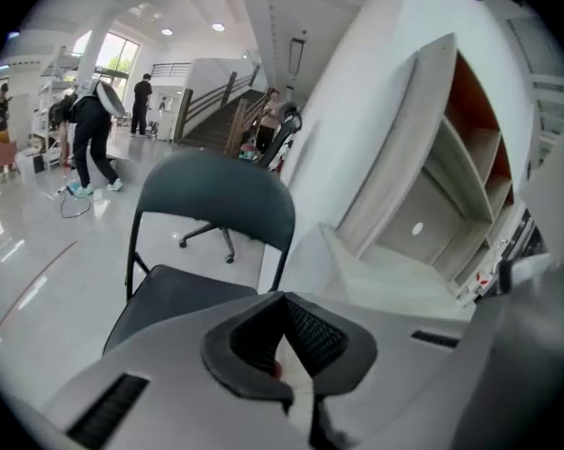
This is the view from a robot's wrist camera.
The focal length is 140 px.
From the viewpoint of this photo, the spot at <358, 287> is 20 centimetres away.
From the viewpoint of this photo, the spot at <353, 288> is 20 centimetres away.
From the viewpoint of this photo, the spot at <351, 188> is 35 centimetres away.
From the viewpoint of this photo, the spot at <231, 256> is 104 centimetres away.
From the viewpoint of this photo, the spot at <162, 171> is 29 centimetres away.
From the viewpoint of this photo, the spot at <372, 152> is 30 centimetres away.
